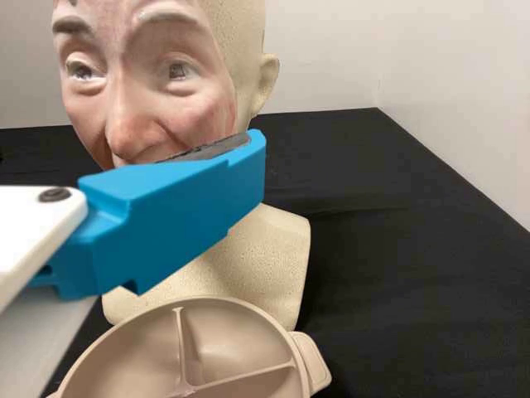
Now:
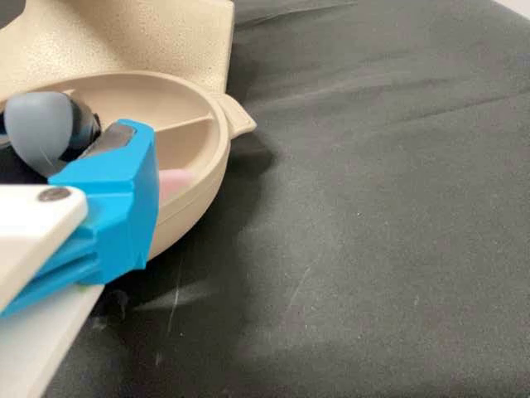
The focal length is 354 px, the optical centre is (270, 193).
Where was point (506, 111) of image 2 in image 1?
out of view
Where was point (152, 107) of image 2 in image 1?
[242, 328]
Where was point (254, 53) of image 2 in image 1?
[318, 254]
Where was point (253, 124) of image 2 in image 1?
[330, 378]
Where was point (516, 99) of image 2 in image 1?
out of view
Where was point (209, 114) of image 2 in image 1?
[291, 361]
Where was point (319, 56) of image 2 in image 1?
[375, 270]
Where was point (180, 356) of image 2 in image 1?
out of view
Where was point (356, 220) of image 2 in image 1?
out of view
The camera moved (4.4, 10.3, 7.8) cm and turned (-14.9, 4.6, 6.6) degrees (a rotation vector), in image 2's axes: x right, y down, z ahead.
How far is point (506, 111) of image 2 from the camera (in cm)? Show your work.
Same point in image 1: out of view, so can't triangulate
Depth by eye ≈ 26.0 cm
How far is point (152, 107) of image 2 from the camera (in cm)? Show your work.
Same point in image 1: (242, 328)
Lens distortion: small
Corrected for the turn = (242, 328) rotated by (14.9, -4.6, -6.6) degrees = (225, 235)
Parallax in y = 235 − 107 = 128 px
Pixels from centre = 235 − 193 = 42 px
Depth = (focal length × move down − pixels from centre × move ahead) / parallax = (354 × 10.3 − 42 × 7.8) / 128 = (3646.2 − 327.6) / 128 = 3318.6 / 128 = 25.9 cm
